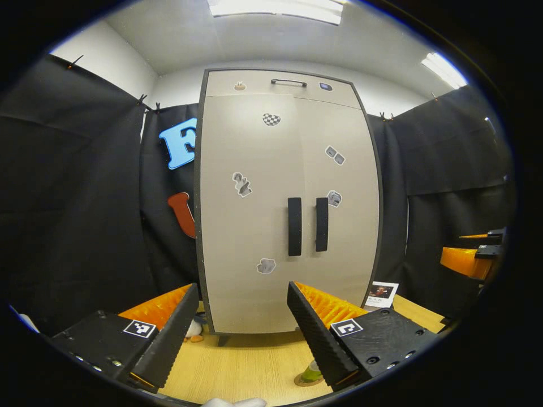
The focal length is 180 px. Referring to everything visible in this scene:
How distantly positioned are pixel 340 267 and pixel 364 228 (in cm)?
15.0

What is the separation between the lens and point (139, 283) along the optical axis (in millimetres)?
815

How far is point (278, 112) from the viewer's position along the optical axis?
0.467m

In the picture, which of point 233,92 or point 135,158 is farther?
point 135,158

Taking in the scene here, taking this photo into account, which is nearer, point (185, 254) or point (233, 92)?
point (233, 92)

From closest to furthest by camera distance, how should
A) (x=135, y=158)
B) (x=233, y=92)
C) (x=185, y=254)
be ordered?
(x=233, y=92) → (x=135, y=158) → (x=185, y=254)

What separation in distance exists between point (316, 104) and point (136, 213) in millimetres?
1129

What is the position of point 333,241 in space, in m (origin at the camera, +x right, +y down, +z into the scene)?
(0.180, 0.120, 0.495)

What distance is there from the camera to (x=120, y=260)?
0.694m

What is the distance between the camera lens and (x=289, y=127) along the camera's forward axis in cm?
47.3

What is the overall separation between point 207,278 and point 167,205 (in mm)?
814

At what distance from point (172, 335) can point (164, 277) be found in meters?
1.332

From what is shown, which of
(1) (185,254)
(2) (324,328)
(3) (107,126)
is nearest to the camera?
(2) (324,328)

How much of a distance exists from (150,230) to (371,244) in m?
1.235

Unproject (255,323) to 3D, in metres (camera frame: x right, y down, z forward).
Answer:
(-0.036, 0.438, 0.467)

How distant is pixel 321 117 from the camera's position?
0.484 meters

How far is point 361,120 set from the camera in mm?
497

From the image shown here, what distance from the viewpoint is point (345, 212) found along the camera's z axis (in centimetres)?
49.7

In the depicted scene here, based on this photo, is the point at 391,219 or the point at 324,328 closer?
the point at 324,328

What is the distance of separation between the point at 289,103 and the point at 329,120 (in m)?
0.134

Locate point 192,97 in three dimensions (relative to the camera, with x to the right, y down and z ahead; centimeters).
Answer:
(-65.5, -107.2, 123.7)

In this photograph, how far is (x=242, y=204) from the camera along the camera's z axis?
460mm

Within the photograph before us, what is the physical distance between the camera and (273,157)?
468mm
